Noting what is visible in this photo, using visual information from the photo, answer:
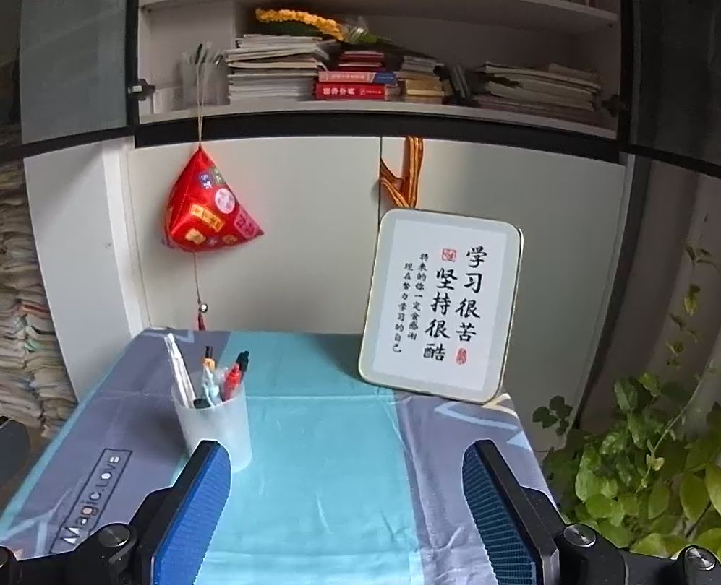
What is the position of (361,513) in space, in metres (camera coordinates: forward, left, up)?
(0.390, -0.002, -0.211)

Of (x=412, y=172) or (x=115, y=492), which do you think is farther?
(x=412, y=172)

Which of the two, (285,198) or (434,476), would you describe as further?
(285,198)

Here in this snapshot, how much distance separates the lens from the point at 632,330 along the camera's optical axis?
88.5cm

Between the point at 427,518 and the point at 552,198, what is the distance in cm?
69.2

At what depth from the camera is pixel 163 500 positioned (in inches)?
3.30

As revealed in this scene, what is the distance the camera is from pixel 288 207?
2.798 feet

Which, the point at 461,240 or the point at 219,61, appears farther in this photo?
the point at 219,61

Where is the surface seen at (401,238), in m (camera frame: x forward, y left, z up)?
(0.596, -0.055, 0.073)

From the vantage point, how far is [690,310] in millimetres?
495

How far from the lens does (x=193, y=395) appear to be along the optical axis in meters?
0.434

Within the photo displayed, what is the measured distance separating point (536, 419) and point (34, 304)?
126.1cm

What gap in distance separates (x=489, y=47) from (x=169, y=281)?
945 millimetres

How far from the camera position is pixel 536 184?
0.827 meters

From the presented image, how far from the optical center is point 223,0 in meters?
0.766

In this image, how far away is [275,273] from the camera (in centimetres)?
90.6

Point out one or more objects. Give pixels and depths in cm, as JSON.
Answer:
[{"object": "leafy plant", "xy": [663, 473], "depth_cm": 52.8}, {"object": "framed sign", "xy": [439, 307], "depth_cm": 57.5}, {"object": "cup", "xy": [215, 422], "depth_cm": 39.5}]

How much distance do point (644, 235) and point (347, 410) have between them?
77.0 centimetres
